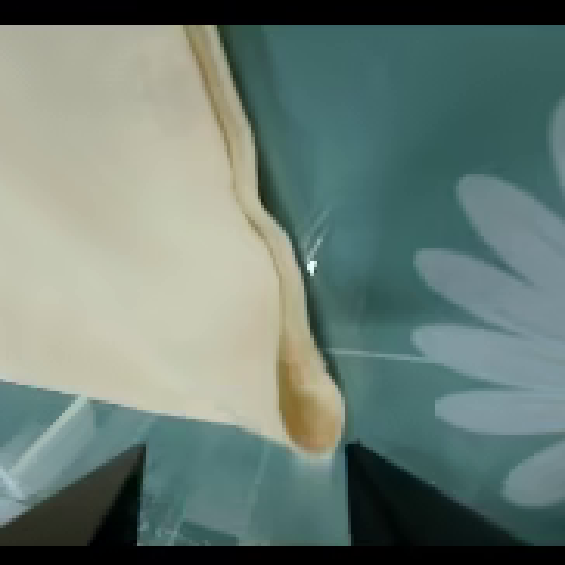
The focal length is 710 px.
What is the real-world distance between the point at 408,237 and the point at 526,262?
0.027 metres

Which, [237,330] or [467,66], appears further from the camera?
[237,330]

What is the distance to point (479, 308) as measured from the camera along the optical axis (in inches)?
6.96

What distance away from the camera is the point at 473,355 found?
0.187 meters

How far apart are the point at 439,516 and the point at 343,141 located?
8.4 centimetres

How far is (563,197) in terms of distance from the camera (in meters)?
0.149

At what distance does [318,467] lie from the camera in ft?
0.804

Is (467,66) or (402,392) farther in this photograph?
(402,392)

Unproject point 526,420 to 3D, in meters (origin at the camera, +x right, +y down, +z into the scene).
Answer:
(0.065, 0.037, 0.193)

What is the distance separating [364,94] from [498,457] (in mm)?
113

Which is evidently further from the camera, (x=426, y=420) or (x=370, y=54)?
(x=426, y=420)

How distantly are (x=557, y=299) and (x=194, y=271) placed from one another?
10.1 cm

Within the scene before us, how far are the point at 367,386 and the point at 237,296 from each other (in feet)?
0.156

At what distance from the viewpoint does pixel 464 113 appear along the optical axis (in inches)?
5.83

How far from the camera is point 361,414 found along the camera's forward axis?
0.223 meters

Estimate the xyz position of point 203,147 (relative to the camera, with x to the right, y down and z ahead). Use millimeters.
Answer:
(-20, -34, 182)

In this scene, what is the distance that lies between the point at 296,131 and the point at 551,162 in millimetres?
56

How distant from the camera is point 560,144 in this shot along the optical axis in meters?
0.143

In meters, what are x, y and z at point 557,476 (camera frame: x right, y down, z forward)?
(0.076, 0.054, 0.201)

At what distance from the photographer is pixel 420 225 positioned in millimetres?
170

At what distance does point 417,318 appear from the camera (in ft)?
0.617
